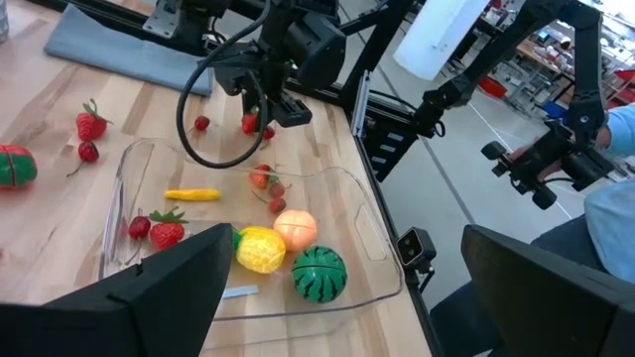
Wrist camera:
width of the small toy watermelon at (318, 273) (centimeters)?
6.0 cm
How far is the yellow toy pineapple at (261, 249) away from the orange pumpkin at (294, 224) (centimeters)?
5.4 cm
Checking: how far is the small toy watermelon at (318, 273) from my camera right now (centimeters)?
34.2 cm
